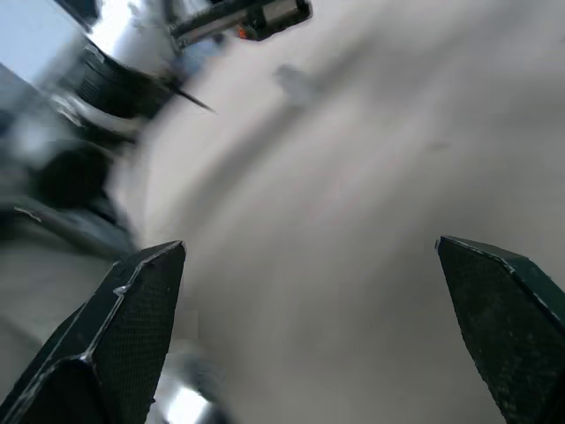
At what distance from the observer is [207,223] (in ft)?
0.935

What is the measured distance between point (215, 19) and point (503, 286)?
0.759 ft

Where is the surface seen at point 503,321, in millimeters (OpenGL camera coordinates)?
(47, -23, -72)

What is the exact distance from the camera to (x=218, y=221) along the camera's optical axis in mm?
275

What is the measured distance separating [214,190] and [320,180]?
0.123 m

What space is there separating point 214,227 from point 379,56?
182 mm

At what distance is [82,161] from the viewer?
0.282 m

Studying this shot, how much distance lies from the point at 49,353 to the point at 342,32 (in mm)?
351

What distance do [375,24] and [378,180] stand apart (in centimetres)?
18.7

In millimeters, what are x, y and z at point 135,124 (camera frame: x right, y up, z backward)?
(-117, 72, -285)

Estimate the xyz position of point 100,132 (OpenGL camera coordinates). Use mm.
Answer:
(-142, 63, -278)

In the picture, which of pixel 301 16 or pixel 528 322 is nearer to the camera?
pixel 528 322

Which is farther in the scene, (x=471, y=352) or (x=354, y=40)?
(x=354, y=40)

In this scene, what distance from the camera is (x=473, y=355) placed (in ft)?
0.269

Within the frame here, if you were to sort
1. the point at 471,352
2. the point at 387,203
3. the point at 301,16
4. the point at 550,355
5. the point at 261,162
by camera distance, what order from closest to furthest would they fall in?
the point at 550,355
the point at 471,352
the point at 387,203
the point at 301,16
the point at 261,162

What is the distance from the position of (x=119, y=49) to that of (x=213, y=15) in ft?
0.234

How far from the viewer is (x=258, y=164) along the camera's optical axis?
28.9cm

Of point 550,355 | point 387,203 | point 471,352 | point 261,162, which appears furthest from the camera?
point 261,162

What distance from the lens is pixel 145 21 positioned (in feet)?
0.787

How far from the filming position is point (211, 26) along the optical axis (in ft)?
0.772

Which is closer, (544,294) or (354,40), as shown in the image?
(544,294)

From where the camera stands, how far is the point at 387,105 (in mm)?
222

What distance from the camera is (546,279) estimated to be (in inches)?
2.66
